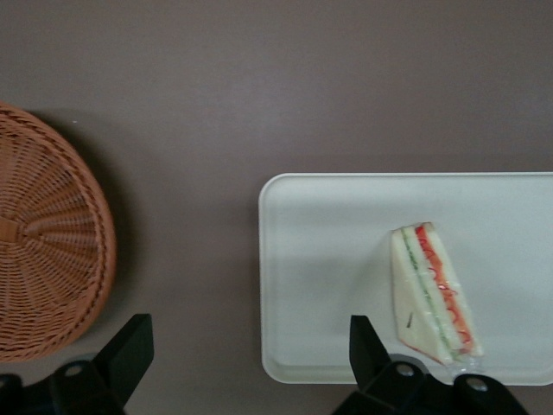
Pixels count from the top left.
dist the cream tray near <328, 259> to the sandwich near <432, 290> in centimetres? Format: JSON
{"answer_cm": 11.7}
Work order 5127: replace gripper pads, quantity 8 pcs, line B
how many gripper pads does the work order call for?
8 pcs
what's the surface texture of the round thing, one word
Woven
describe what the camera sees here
A wrapped triangular sandwich sits on a white tray to the right, with part of a round wicker basket at left and two black gripper fingers along the bottom, all over a plain grey-brown surface.
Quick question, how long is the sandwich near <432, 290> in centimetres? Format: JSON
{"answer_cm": 14.5}
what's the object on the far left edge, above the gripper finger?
It's a round wicker basket, partly cut off by the frame.
